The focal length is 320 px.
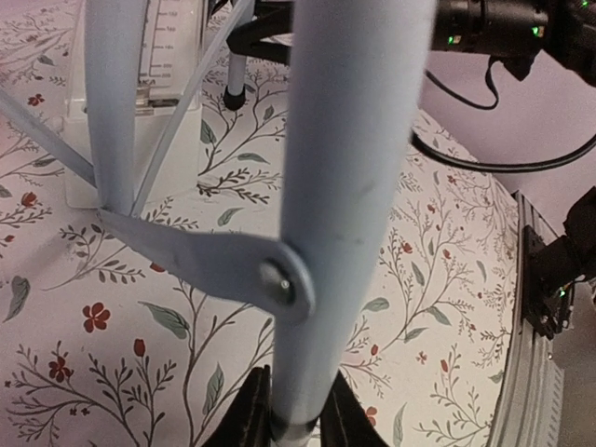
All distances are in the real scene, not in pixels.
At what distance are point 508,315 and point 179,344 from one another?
326mm

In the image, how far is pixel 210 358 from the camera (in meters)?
0.157

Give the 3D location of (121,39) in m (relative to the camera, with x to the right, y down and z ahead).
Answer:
(-0.052, -0.054, 0.075)

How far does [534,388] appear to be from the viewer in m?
0.236

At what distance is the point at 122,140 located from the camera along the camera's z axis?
0.105m

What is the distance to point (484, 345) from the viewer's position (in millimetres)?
244

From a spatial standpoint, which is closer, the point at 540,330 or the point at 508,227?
the point at 540,330

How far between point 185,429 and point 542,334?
39.1 centimetres

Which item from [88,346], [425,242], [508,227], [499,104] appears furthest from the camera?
[499,104]

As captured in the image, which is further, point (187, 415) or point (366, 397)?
point (366, 397)

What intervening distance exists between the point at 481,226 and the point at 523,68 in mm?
241

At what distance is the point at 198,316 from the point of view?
6.60 inches

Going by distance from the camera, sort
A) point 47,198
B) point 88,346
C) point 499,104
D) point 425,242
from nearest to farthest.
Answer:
point 88,346, point 47,198, point 425,242, point 499,104

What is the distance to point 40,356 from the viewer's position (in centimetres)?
11.5

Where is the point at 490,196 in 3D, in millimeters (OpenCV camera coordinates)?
(299, -36, 424)

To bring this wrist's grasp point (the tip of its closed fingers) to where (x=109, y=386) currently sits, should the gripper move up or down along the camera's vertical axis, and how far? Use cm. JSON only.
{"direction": "down", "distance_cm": 3.2}

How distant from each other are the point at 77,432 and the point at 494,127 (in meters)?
0.656

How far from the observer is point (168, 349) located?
0.492 feet

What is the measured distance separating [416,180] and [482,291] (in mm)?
146

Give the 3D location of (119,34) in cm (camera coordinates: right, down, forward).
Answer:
(-5.2, -5.5, 7.4)

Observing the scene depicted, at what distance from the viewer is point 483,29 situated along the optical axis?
141 mm

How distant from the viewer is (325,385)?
0.061 meters

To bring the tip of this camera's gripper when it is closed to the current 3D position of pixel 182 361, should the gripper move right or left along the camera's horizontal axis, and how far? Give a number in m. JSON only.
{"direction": "left", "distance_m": 0.060}

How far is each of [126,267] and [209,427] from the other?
0.328 ft

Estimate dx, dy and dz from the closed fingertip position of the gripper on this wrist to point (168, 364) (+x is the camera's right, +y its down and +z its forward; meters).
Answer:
(-0.067, 0.024, 0.052)

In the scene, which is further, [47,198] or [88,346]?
[47,198]

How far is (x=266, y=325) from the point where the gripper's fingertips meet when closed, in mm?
90
